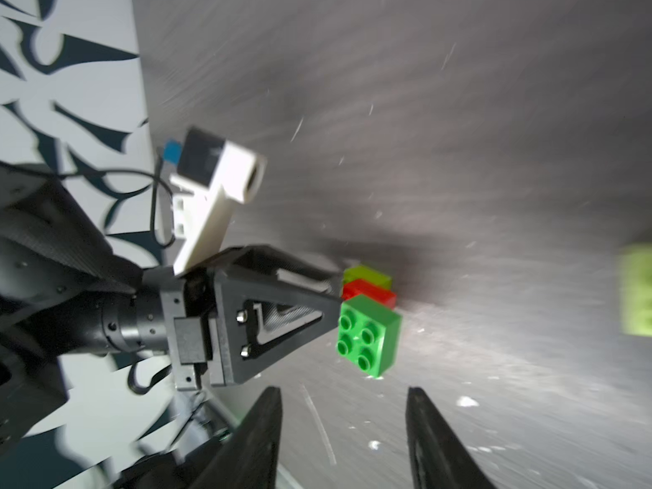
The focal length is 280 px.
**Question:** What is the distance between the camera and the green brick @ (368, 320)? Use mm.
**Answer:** 157 mm

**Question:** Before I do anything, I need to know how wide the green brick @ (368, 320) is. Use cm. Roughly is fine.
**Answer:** 4 cm

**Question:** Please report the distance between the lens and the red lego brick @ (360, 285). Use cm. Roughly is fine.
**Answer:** 19 cm

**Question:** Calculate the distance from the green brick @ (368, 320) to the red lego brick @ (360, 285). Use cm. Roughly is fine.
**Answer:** 4 cm

